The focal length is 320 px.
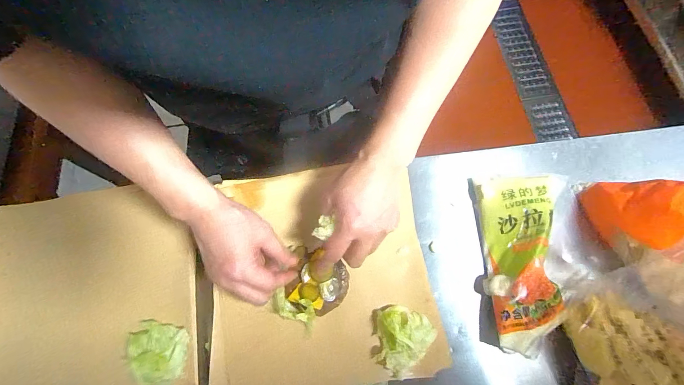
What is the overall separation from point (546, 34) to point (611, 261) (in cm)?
155.7

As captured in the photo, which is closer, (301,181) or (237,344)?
(237,344)

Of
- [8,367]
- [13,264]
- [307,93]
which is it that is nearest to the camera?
[307,93]

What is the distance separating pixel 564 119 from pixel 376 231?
155.9 cm

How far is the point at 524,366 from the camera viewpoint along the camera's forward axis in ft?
2.24

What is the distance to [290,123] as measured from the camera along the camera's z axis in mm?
381

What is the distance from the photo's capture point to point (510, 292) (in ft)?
1.39

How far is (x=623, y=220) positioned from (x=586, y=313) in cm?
15.7

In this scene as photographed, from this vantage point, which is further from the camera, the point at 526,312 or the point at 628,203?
the point at 628,203

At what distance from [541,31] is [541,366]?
163.0 cm

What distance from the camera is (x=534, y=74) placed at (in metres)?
1.63

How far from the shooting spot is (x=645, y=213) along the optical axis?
1.452 feet

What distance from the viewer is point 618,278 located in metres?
0.46

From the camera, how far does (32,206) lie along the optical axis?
1.693 feet

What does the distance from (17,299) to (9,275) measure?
38 mm

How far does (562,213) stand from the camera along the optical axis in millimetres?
521

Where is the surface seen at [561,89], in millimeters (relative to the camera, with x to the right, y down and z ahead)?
(1071, -500, 1584)

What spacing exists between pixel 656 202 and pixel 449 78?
0.34 metres

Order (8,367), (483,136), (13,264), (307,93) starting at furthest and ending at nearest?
(483,136)
(13,264)
(8,367)
(307,93)

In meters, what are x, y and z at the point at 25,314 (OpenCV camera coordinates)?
(-0.466, 0.179, 0.457)

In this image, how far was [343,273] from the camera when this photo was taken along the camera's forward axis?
44.7 cm

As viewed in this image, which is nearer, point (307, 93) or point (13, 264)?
point (307, 93)

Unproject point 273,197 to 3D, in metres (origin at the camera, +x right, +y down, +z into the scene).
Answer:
(-0.110, 0.008, 0.509)
